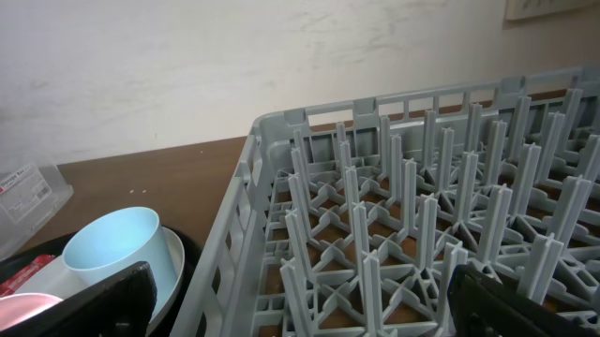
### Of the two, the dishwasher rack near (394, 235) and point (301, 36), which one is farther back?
point (301, 36)

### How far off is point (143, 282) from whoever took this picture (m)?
0.089 m

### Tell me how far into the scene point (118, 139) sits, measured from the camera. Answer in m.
0.661 m

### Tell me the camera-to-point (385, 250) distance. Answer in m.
0.293 m

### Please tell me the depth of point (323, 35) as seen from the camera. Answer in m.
0.547 m

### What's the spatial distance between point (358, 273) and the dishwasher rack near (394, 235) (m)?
0.061 m

